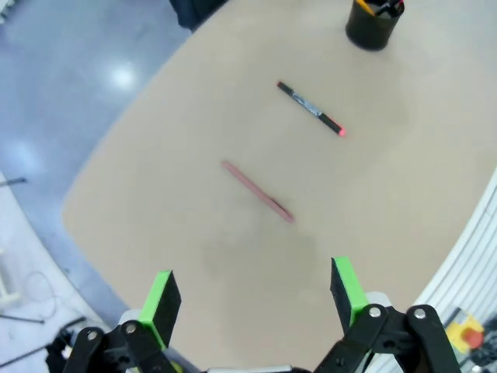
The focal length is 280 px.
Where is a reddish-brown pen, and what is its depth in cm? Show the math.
Pixel: (257, 192)
Opposite edges: (223, 162), (294, 221)
Size in pixels = sqrt((294 - 223)^2 + (221 - 162)^2) = 92 px
Actual size: about 14.1 cm
Distance from the camera = focal length * actual size / size in pixels = 280 * 14.1 / 92 = 42.9 cm
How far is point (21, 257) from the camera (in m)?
1.60
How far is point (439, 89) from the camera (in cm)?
39.7
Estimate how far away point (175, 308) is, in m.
0.13
